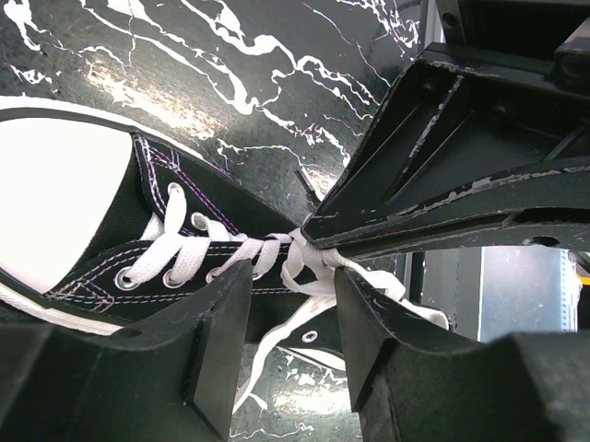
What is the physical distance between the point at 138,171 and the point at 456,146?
0.12 m

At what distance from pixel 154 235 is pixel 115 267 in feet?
0.06

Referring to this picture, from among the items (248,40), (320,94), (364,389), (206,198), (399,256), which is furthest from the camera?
(399,256)

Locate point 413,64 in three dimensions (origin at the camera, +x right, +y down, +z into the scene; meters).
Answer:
(0.043, -0.059, 0.132)

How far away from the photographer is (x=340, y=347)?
207 millimetres

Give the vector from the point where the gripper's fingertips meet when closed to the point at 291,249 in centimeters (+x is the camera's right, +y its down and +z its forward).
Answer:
(0.0, -0.9, 0.5)

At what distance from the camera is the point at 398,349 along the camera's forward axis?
0.06 meters

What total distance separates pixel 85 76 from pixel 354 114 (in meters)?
0.20

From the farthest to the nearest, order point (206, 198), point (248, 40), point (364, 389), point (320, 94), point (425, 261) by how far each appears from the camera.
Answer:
point (425, 261) > point (320, 94) > point (248, 40) > point (206, 198) > point (364, 389)

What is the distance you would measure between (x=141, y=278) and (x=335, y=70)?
0.23 m

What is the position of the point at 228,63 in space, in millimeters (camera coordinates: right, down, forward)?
(-41, -98, 217)

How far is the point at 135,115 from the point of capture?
0.18 meters

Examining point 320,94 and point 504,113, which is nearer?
point 504,113

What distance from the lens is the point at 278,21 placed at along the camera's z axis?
247 millimetres

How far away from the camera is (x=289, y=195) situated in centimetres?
24.2

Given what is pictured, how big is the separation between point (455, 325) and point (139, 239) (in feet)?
1.11

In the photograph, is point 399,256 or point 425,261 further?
point 425,261

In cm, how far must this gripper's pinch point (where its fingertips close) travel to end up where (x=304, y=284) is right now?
0.8

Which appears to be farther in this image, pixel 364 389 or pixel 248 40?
pixel 248 40

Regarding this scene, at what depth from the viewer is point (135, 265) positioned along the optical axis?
129 millimetres

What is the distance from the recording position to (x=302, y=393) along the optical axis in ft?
0.78

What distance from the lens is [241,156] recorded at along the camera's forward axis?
0.22 metres

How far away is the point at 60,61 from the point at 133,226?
0.09 metres

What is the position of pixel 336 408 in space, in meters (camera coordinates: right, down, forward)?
(0.028, 0.132, 0.255)

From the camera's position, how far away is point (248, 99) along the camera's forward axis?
0.741 feet

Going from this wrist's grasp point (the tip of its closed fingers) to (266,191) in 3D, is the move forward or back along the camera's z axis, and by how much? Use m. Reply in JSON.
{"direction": "forward", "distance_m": 0.080}

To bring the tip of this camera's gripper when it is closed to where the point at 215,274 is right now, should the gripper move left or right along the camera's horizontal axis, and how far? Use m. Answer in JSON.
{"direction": "left", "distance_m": 0.030}
